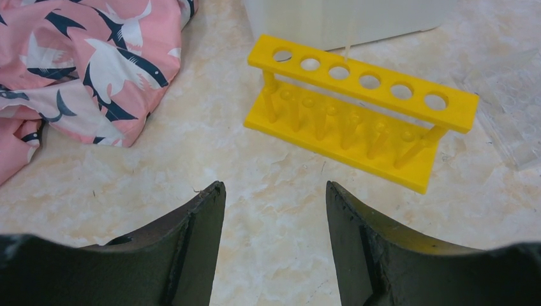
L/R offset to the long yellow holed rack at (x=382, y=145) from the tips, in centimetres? 12.1 right
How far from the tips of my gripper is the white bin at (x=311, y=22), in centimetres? 26.9
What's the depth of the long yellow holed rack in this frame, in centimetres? 31.1
